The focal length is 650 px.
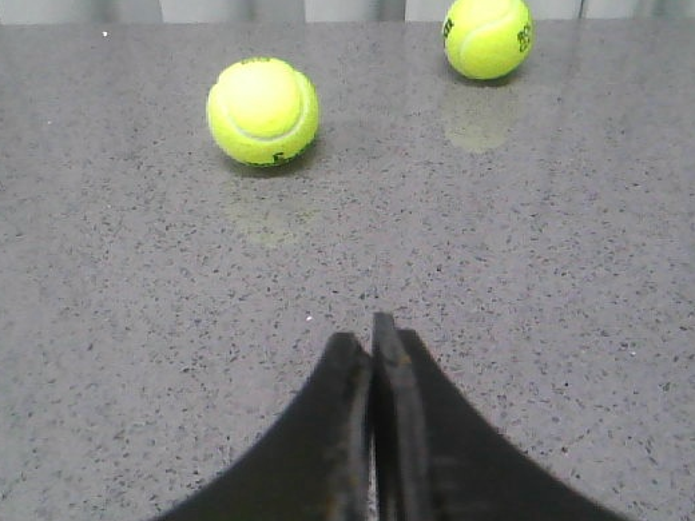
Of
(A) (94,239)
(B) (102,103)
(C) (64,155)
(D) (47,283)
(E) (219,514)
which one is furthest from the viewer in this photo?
(B) (102,103)

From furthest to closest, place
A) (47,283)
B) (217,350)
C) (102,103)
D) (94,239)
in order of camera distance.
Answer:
1. (102,103)
2. (94,239)
3. (47,283)
4. (217,350)

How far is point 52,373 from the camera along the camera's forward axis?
1.013ft

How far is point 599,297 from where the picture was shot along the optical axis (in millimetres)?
322

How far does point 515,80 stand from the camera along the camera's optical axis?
507mm

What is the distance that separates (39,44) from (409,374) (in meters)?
0.629

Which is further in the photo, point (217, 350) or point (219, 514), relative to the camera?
point (217, 350)

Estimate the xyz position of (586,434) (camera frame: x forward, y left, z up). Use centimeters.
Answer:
(26.5, -9.6, -7.0)

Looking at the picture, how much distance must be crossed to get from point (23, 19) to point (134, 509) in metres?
0.561

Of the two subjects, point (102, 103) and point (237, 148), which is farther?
point (102, 103)

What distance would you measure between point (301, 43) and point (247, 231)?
0.273 m

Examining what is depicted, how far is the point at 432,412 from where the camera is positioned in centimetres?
8.8

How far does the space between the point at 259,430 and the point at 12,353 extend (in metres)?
0.131

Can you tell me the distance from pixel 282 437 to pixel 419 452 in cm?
1.7

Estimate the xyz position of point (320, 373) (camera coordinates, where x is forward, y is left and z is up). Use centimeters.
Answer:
(10.4, 0.4, -1.8)

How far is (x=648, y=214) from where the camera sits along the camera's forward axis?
1.210 feet

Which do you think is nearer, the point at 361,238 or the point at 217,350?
the point at 217,350

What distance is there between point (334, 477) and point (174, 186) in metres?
0.369

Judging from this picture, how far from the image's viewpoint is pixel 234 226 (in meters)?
0.384

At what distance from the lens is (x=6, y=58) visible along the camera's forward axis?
590 millimetres

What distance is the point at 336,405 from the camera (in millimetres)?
92

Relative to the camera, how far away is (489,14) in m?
0.463

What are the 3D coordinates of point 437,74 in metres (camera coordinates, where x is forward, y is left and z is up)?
(0.522, -0.073, 0.151)
